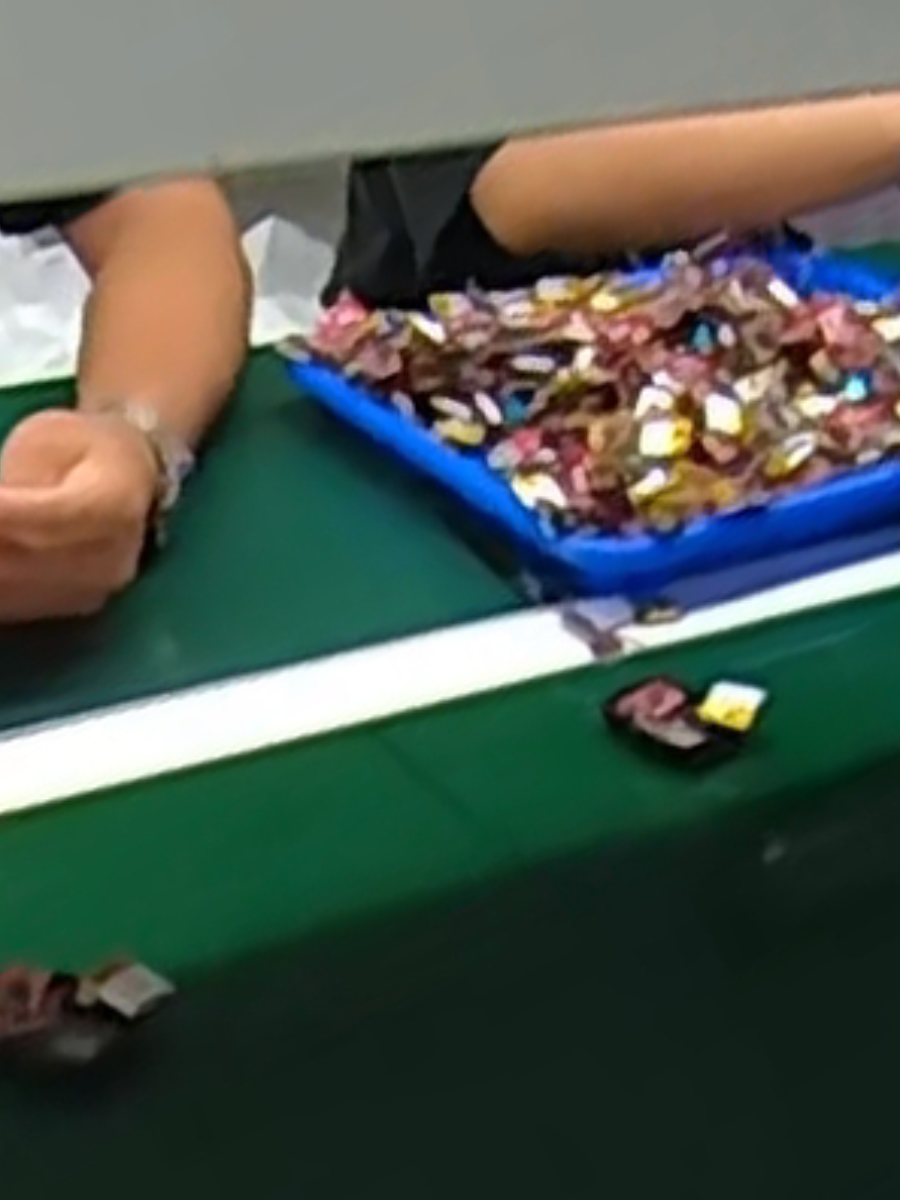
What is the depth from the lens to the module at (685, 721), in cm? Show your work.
Edge pixels: (602, 708), (761, 716)
Actual size parallel to the image plane ≈ 5.8 cm
Apparent size = √((761 − 602)² + (716 − 708)²) = 159 px
Focal length ≈ 2240 px
Distance from the camera = focal length × actual size / apparent size = 2240 × 5.8 / 159 = 81.7 cm
